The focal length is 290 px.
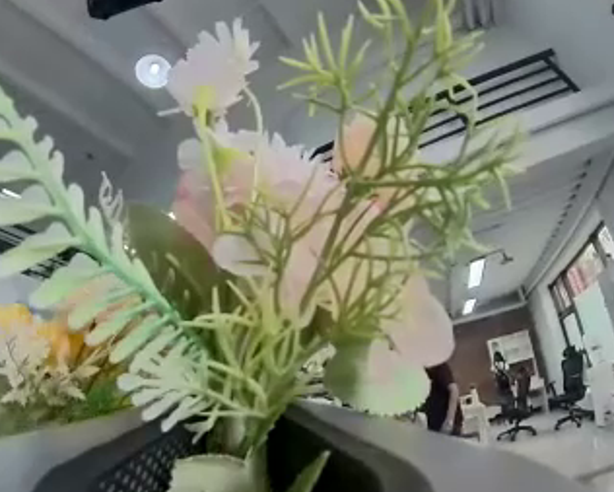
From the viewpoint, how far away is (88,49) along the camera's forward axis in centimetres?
341.5

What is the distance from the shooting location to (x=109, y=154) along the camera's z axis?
16.861ft

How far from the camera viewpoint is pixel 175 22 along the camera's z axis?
3603mm

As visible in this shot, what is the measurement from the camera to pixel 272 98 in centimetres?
442.4

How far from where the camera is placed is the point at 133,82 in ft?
13.71

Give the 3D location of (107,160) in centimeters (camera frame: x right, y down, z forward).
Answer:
(-419.7, -189.6, 522.6)

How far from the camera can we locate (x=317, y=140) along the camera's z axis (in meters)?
3.90

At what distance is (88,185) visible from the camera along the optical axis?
553.7 cm

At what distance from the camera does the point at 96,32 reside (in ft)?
10.71

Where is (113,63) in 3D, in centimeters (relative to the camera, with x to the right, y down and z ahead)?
(-311.0, -317.2, 378.2)

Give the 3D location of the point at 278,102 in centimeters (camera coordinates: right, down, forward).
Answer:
(-37.6, -226.4, 435.8)

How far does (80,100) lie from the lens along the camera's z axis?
400.9 centimetres
